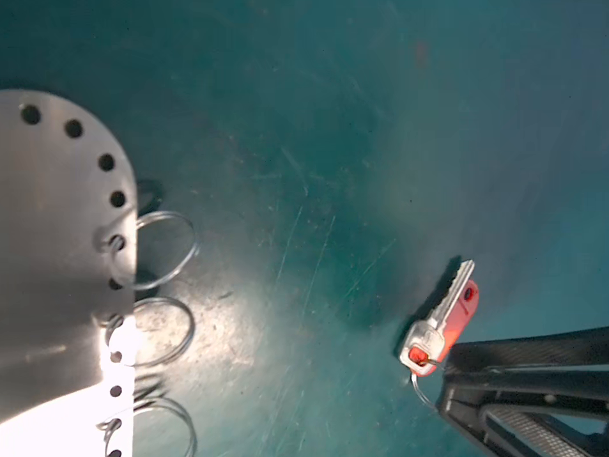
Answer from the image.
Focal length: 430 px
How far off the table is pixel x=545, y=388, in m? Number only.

0.053

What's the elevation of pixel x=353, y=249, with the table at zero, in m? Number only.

0.000

